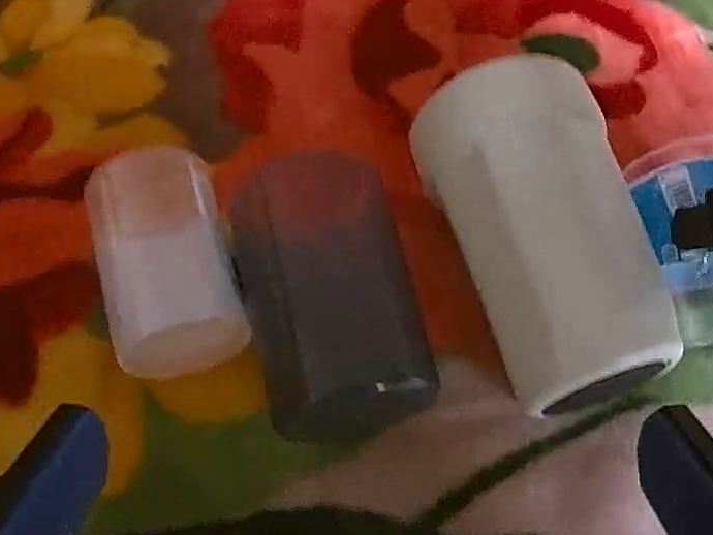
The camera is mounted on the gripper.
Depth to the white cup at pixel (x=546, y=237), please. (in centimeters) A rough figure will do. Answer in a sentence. From the lens, the white cup at pixel (x=546, y=237) is about 22 cm away.
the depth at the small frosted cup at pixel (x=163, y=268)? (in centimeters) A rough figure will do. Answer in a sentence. The z-distance from the camera to the small frosted cup at pixel (x=163, y=268) is 22 cm.
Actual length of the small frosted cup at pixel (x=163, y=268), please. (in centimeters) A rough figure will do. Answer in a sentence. Measured along its longest side, the small frosted cup at pixel (x=163, y=268) is about 8 cm.
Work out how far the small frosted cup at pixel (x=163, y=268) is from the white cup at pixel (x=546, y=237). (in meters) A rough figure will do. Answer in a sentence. The vector from the small frosted cup at pixel (x=163, y=268) to the white cup at pixel (x=546, y=237) has a length of 0.13 m.
